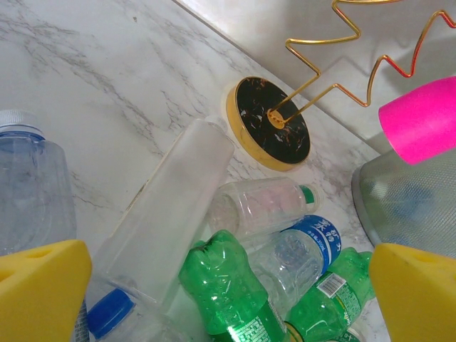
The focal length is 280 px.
From the end effector fingertips to the white ribbed cap @ (13, 119) it is 20 cm.
From the end effector fingertips to the green bottle @ (333, 303) it is 24 cm.
From the end effector fingertips to the white bottle @ (258, 206) it is 18 cm.
